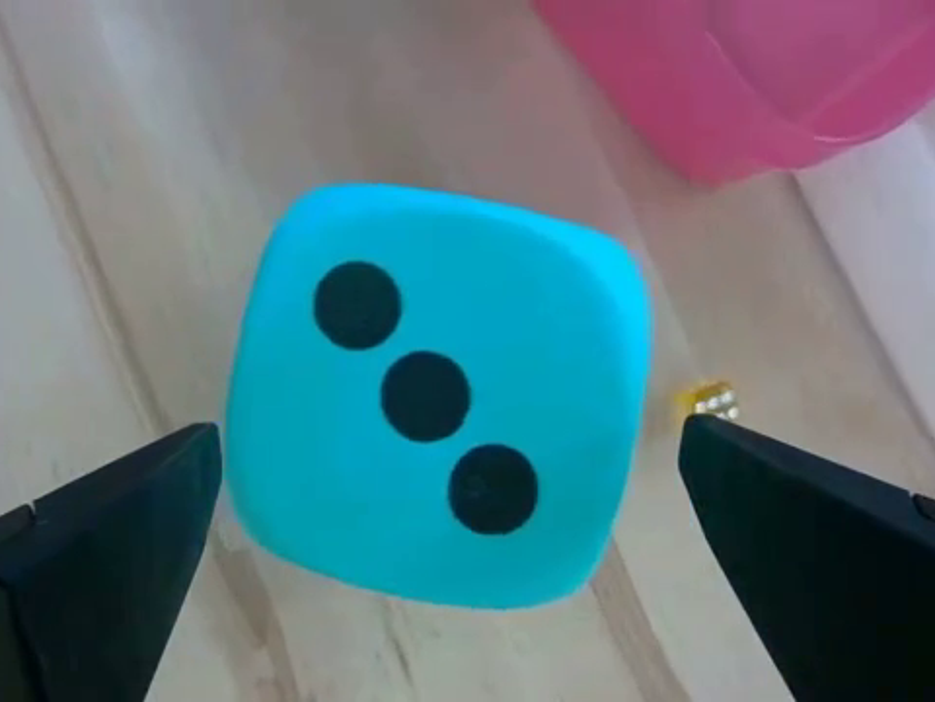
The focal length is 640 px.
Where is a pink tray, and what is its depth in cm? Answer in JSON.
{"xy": [795, 88], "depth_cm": 19.1}
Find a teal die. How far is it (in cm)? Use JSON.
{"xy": [445, 348], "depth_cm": 11.9}
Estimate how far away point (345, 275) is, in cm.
11.8
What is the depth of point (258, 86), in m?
0.21
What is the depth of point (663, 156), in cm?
19.3
